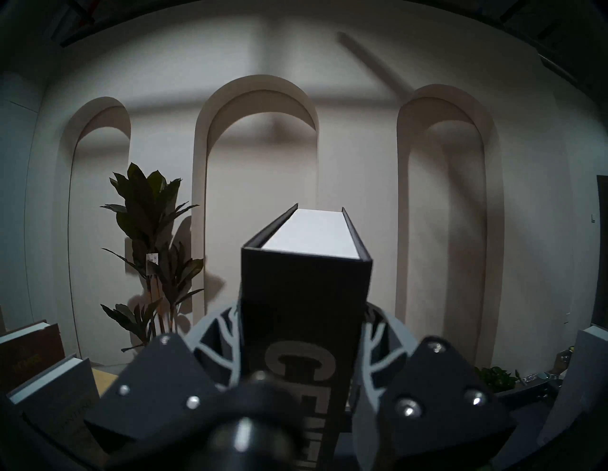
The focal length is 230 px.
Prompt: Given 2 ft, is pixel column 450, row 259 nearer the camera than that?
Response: no

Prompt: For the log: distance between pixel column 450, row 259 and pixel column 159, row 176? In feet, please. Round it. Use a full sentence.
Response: In the real scene, pixel column 450, row 259 and pixel column 159, row 176 are separated by 6 ft, point to point.

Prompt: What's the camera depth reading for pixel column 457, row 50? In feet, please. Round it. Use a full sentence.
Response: The camera is separated from pixel column 457, row 50 by 5 ft.

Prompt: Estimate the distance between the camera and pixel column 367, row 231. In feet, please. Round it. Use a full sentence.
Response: Measured from the camera, pixel column 367, row 231 is 5 ft away.

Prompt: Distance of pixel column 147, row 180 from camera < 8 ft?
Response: yes

